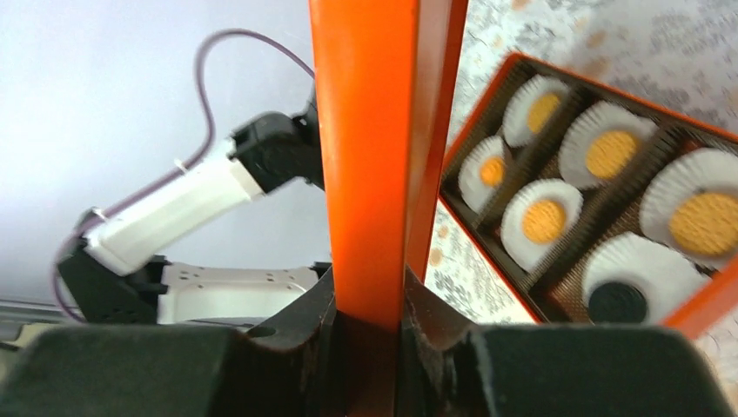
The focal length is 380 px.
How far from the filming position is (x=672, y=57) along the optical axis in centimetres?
34.8

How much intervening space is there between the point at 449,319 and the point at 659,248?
327 mm

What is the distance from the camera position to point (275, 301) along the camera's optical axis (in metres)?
0.481

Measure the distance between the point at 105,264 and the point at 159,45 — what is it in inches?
16.53

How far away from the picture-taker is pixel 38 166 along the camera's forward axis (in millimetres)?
611

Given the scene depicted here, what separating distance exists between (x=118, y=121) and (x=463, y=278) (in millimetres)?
614

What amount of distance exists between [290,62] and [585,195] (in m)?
0.566

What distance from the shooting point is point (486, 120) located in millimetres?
503

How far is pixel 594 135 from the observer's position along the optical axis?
1.258ft

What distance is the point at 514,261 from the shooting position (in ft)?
1.390

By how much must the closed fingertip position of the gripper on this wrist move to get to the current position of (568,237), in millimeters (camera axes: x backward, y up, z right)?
(-215, -6, 192)

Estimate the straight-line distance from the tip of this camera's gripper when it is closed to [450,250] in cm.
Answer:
40.8

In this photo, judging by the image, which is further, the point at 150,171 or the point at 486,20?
the point at 150,171

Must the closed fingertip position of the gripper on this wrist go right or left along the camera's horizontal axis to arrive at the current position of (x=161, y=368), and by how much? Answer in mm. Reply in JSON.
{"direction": "left", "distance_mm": 17}

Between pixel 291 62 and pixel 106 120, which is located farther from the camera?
pixel 291 62

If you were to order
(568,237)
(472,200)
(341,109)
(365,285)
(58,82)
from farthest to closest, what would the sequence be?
(58,82), (472,200), (568,237), (365,285), (341,109)

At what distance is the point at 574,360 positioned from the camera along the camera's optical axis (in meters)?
0.032

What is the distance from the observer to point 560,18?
475 mm

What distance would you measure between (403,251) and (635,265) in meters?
0.336

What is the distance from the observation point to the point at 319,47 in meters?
0.061

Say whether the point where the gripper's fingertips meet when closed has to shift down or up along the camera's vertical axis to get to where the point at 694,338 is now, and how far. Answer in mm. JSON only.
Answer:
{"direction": "down", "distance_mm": 77}

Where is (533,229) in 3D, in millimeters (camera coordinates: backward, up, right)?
(-411, -19, 177)

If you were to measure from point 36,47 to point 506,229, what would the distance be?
2.395 ft

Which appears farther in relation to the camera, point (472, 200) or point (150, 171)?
point (150, 171)

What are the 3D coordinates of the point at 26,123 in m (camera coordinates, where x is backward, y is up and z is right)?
(-0.588, 0.141, -0.547)

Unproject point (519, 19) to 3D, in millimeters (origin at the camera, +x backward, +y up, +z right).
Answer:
(-540, 280, 212)

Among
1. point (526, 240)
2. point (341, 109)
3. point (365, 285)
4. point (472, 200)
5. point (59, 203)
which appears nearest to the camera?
point (341, 109)
